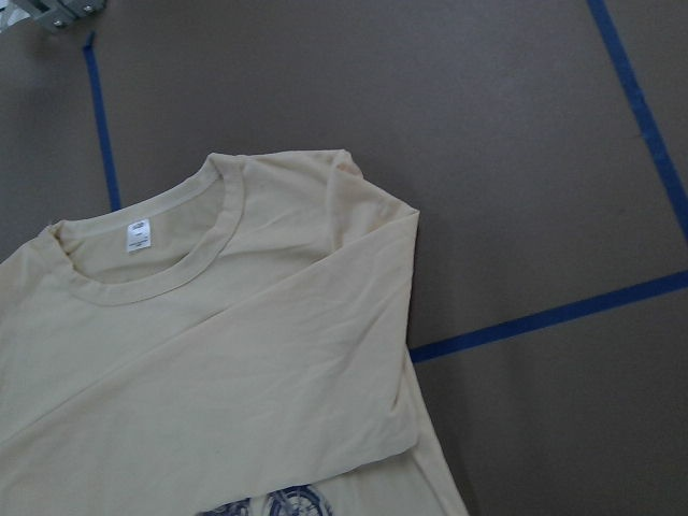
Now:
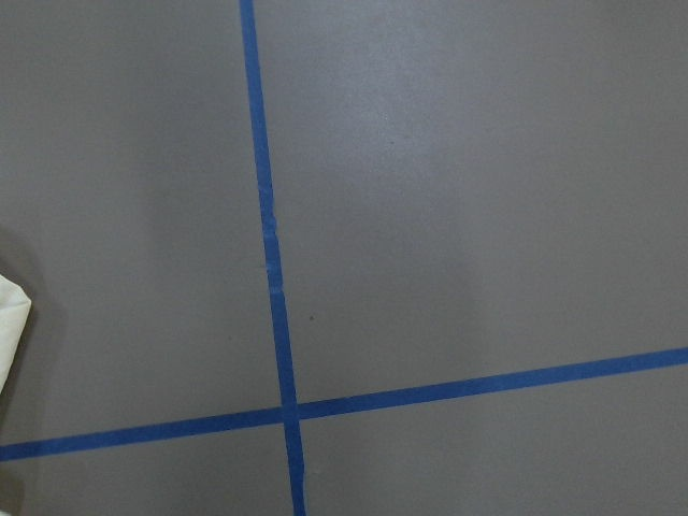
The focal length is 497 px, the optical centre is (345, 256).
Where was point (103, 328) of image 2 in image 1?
[485, 225]
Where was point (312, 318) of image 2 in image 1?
out of view
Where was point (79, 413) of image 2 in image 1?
[481, 306]
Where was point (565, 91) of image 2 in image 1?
out of view
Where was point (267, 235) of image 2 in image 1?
[634, 106]
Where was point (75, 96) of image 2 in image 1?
[400, 25]
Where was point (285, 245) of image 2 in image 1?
[657, 111]
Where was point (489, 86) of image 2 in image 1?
out of view
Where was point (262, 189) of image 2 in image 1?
[617, 64]
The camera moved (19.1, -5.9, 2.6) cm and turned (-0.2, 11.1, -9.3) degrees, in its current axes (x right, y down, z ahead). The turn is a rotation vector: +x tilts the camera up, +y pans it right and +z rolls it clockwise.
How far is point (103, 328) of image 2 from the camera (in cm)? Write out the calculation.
Match in image 1: (485, 225)
Lens distortion: small
With the camera's turn undone = (485, 225) rotated by (0.2, -11.1, 9.3) degrees = (389, 239)
Shift in x = 389 - 103 = 286 px
Pixels from centre = 389 - 345 = 44 px
Depth = (focal length * move right - pixels from centre * move ahead) / shift = (497 * 19.1 - 44 * 2.6) / 286 = (9492.7 - 114.4) / 286 = 9378.3 / 286 = 32.8 cm
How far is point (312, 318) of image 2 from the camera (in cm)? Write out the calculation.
Match in image 1: out of view, so can't triangulate
Depth ≈ 32.4 cm
